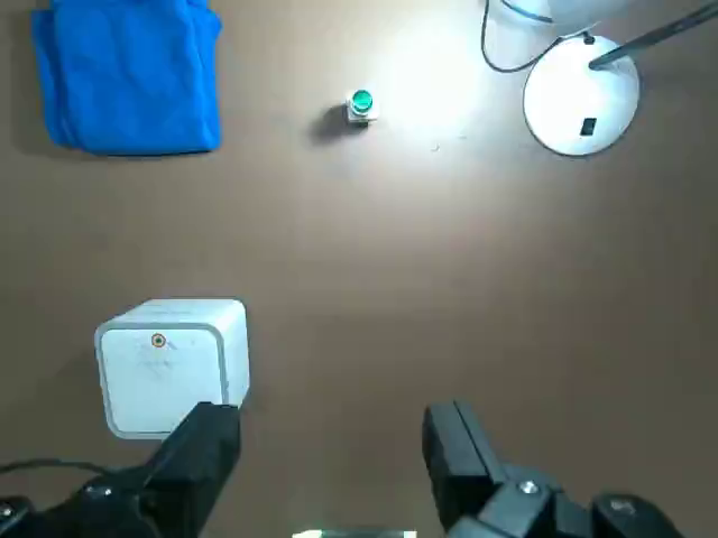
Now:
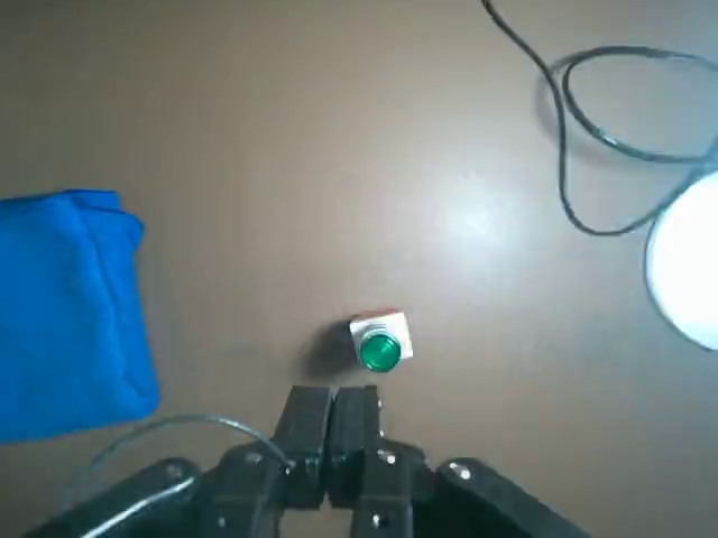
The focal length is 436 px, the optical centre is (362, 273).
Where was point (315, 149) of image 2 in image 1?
out of view
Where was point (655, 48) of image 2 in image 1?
out of view
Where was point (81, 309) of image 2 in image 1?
[182, 70]
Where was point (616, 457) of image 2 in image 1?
[490, 213]
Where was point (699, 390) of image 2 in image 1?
[543, 177]
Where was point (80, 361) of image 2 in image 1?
[178, 103]
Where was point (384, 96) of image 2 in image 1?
out of view
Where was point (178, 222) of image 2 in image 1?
[244, 26]
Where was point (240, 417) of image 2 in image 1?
[269, 161]
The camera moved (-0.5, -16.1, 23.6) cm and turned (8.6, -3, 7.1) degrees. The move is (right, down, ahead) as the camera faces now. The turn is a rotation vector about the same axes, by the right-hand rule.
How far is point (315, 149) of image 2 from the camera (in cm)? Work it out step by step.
Same point in image 1: out of view, so can't triangulate
Estimated depth ≈ 32.3 cm
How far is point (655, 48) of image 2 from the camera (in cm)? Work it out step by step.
Same point in image 1: out of view, so can't triangulate
Estimated depth ≈ 30.8 cm
